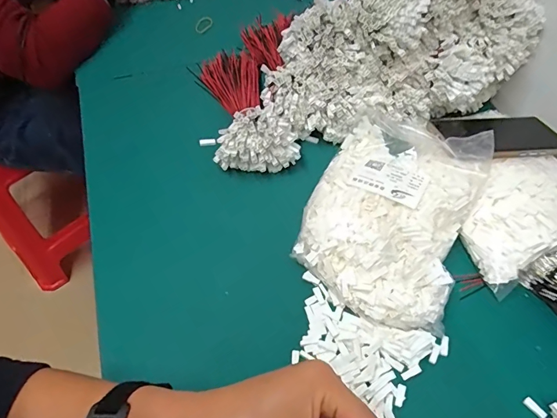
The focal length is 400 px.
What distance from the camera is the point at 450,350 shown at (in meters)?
0.407

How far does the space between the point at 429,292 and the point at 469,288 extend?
6.7 cm

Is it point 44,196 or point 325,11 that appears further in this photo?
point 44,196

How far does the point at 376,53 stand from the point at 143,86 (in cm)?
34.6

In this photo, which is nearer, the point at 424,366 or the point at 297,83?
the point at 424,366

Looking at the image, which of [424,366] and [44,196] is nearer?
[424,366]

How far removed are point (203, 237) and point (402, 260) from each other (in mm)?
243

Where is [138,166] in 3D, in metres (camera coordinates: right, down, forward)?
(-0.183, -0.055, 0.529)

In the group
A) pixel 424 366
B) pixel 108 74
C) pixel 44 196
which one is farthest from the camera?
pixel 44 196

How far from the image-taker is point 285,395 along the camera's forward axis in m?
0.233

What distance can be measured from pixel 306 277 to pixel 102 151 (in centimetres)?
32.1

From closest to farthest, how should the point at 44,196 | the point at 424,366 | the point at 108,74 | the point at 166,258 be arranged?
1. the point at 424,366
2. the point at 166,258
3. the point at 108,74
4. the point at 44,196

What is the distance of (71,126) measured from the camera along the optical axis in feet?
2.843

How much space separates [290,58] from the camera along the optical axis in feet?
1.752

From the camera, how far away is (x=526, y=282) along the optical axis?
1.449ft

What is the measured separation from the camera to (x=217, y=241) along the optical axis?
514 millimetres

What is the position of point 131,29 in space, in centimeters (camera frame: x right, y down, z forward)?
(-26.1, -31.9, 71.4)

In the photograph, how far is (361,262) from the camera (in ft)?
1.347

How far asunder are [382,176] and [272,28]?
380 millimetres

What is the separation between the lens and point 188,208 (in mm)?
516

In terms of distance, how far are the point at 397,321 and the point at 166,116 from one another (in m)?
0.399

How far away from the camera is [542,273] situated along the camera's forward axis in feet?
1.394

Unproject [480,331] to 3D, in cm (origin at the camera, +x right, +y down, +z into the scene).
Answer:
(21.1, 12.8, 42.2)
